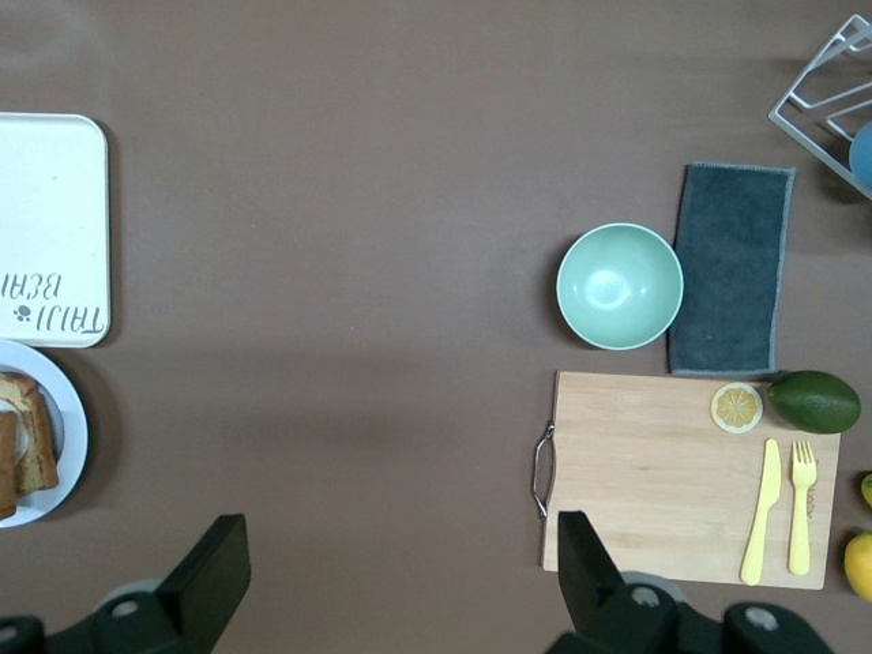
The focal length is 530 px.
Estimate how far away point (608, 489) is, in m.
0.608
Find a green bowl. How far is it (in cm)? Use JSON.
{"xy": [620, 286], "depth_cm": 59.3}
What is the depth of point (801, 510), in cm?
60.4
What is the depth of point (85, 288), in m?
0.613
